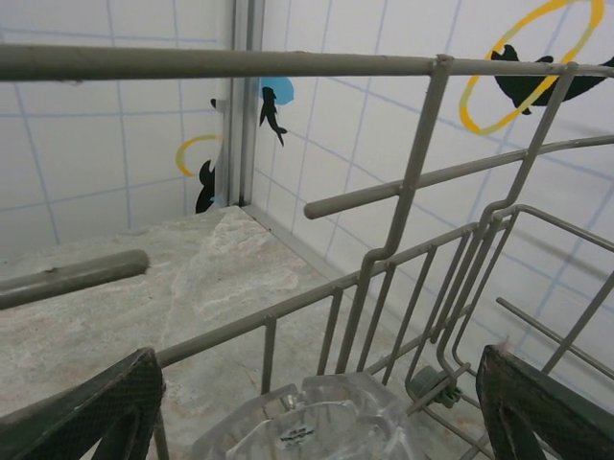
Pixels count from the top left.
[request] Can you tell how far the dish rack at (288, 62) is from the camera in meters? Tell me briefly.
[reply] 0.08 m or so.
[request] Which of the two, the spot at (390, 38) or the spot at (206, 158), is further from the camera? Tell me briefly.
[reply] It would be the spot at (206, 158).
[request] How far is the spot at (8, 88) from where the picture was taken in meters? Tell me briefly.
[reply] The spot at (8, 88) sits about 0.36 m away.
